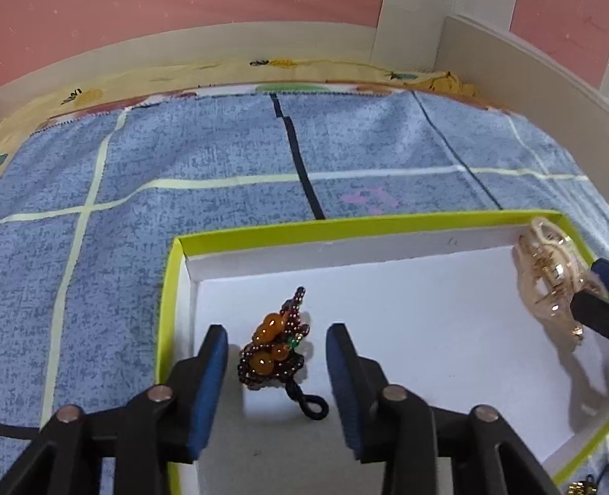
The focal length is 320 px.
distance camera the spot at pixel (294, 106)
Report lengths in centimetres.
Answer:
Estimated at 28.3 centimetres.
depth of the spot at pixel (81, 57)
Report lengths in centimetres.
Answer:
Estimated at 80.9 centimetres.
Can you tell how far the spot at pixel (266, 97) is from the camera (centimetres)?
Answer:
Depth: 29.9 centimetres.
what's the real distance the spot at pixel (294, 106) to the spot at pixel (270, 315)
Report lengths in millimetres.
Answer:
Close to 230 millimetres.
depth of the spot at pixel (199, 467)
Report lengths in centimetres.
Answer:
Around 9.8 centimetres.
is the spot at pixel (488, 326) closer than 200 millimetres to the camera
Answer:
Yes.
